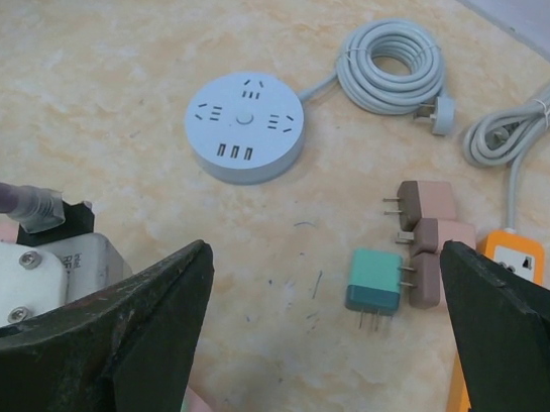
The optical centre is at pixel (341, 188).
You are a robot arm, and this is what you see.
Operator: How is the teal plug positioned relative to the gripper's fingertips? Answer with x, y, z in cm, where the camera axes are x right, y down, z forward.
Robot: 2.7, 6.3, 18.7
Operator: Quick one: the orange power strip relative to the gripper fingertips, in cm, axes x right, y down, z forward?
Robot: 14.2, 2.9, 21.0
